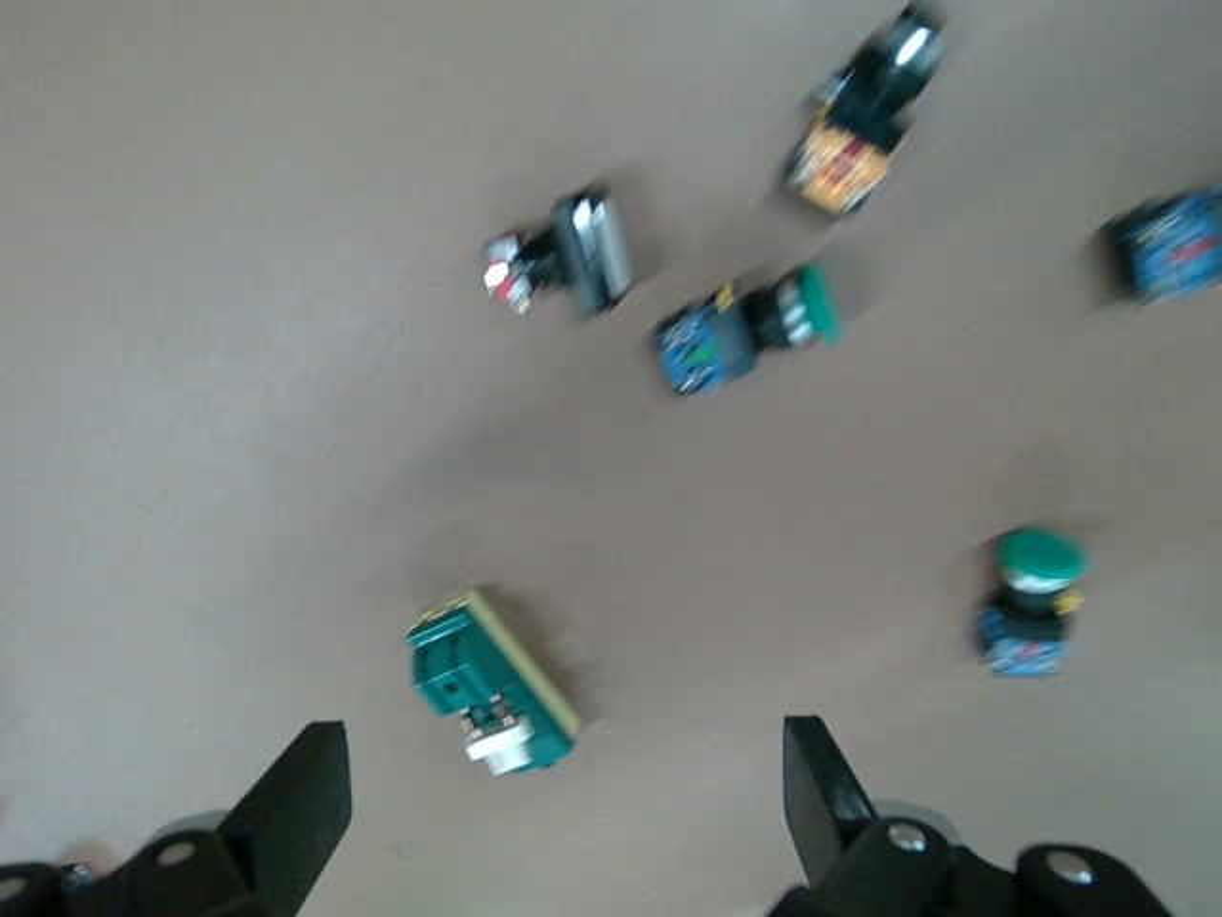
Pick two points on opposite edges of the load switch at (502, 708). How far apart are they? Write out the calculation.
Physical size ≈ 12.3 cm
Endpoints: (426, 612), (548, 766)
Size in pixels = √((548 − 426)² + (766 − 612)²) = 196 px
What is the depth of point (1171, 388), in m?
0.345
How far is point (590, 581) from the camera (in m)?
0.430
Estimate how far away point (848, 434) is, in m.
0.372
